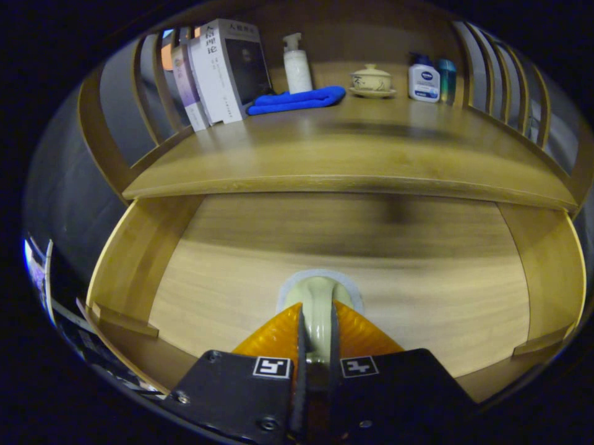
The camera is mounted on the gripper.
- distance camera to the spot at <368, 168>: 10.2 cm
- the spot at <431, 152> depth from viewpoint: 10.6 cm
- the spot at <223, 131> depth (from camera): 23.2 cm
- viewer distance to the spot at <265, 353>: 7.4 cm
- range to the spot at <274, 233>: 23.4 cm
